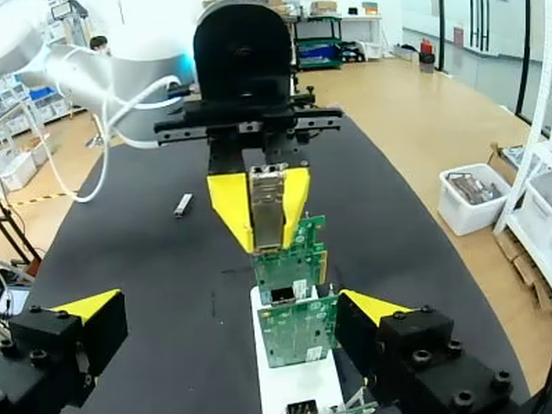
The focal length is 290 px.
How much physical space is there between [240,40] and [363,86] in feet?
10.19

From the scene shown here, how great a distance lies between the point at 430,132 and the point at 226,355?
2.33 m

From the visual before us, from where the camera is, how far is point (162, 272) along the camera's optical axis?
0.39m

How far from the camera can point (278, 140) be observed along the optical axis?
18.9cm

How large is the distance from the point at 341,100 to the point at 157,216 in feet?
8.17

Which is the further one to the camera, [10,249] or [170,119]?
[10,249]

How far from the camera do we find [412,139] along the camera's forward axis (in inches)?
78.80

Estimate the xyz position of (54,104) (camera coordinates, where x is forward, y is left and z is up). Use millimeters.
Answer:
(3181, 3212, 1493)

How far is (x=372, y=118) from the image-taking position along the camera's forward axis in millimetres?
2284

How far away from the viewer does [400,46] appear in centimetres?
358.1

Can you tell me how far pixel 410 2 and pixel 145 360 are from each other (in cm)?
487.0

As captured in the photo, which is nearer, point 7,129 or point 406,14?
point 7,129

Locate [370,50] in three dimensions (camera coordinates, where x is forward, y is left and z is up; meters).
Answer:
(3.425, -1.340, 2.089)

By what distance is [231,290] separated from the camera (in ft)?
1.19

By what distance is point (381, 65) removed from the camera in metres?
3.46

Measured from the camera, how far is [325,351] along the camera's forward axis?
24.0 centimetres

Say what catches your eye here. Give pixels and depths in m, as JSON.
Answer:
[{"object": "green port boards", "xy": [295, 327], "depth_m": 0.198}, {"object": "module", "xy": [266, 197], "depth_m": 0.128}]

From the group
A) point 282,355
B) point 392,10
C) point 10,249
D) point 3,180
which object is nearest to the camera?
point 282,355
